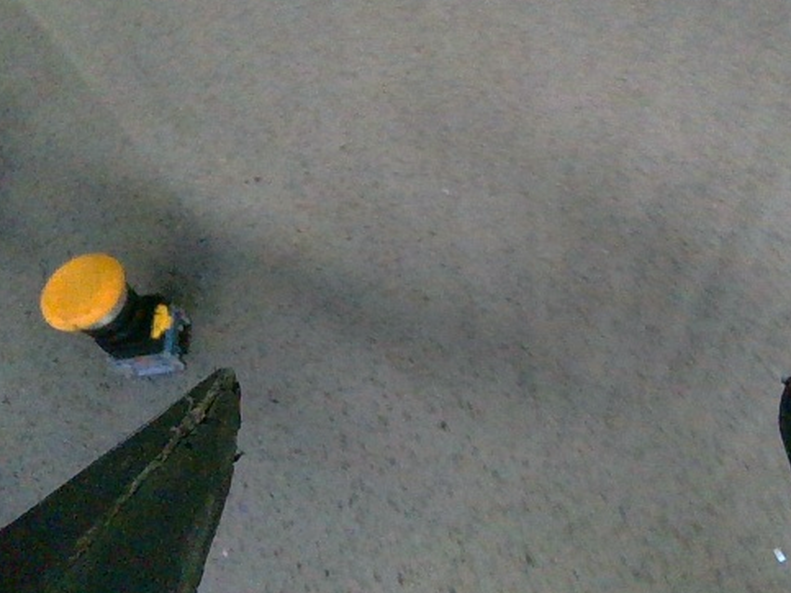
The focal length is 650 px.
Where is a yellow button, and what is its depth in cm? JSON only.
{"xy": [84, 295], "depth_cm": 28.6}
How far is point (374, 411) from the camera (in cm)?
31.5
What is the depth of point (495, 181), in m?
0.384
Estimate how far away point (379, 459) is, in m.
0.302
